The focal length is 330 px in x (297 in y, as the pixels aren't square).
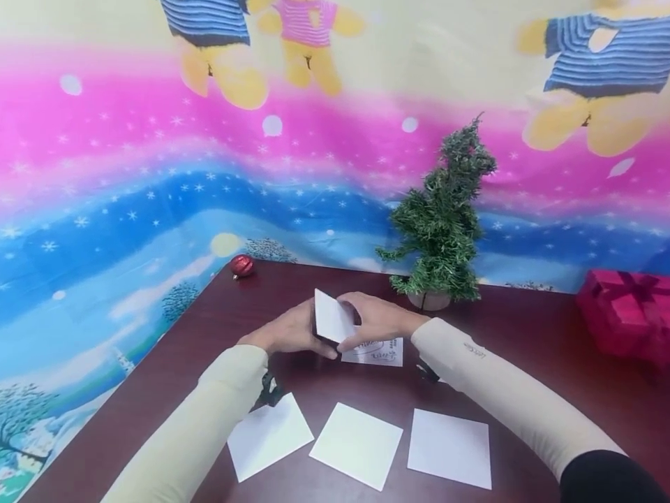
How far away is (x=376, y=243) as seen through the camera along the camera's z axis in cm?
74.5

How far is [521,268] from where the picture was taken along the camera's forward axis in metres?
0.696

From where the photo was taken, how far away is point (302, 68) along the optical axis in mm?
540

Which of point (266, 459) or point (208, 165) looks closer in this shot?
point (266, 459)

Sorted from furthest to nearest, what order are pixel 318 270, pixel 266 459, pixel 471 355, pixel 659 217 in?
pixel 318 270 → pixel 659 217 → pixel 266 459 → pixel 471 355

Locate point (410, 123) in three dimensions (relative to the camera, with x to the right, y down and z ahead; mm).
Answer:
(130, -245, 557)

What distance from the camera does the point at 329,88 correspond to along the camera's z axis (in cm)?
53.4

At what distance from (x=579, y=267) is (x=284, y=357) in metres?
0.635

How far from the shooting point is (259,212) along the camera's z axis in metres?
0.754

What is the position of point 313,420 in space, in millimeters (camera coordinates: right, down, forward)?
(-31, 285, 502)

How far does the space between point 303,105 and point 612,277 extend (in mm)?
677

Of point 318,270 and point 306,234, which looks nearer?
point 306,234

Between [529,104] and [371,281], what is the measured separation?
491mm

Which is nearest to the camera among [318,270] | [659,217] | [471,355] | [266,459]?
[471,355]

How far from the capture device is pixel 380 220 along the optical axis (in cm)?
70.6

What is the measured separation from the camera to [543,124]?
0.487 m

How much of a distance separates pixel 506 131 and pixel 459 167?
0.457 ft

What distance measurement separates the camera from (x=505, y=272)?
2.327 feet

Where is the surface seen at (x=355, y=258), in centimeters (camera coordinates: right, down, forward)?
(4.9, 1.9, 77.5)

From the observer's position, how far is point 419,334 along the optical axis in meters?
0.447

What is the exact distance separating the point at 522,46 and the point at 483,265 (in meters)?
0.455

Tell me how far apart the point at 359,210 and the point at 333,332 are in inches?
12.28

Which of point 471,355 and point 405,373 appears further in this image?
point 405,373
